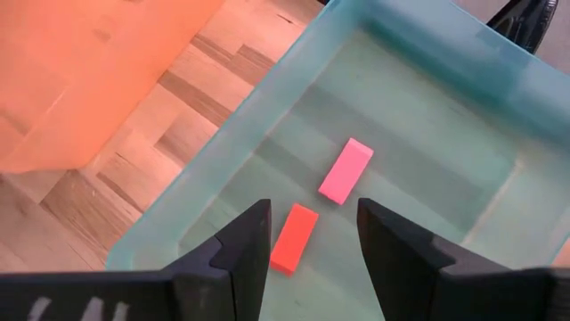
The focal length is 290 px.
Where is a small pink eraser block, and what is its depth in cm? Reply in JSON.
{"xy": [351, 163], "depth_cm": 22.1}
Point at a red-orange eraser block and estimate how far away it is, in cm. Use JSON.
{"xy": [301, 218], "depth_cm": 21.3}
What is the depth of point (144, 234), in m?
0.169
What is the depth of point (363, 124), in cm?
23.3
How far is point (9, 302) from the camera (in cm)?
3.6
